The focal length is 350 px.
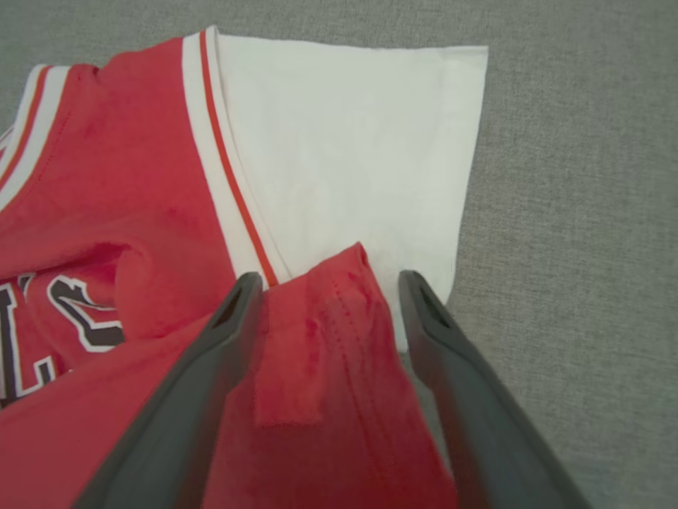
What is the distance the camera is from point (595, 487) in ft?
0.416

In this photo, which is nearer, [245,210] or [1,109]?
[245,210]

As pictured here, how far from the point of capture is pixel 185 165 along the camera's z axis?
5.82 inches

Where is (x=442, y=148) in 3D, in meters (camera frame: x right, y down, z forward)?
(0.043, -0.045, 0.149)

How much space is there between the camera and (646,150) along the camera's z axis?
0.150 m

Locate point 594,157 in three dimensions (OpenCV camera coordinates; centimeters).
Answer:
(10.7, -4.1, 15.0)

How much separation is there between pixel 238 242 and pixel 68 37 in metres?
0.169

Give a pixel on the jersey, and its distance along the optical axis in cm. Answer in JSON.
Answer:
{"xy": [133, 184], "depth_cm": 14.7}

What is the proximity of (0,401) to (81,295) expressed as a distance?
2.73 inches

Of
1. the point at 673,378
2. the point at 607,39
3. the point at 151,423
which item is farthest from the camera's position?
the point at 607,39

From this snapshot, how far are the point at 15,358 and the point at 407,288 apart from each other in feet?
0.556

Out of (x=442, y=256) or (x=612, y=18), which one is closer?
(x=442, y=256)

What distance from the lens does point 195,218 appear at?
5.57 inches

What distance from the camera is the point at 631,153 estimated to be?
15.0 cm

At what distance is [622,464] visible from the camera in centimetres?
12.8

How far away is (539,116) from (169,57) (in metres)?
0.172

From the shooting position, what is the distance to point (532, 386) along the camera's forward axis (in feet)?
0.437

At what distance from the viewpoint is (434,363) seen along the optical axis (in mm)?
81
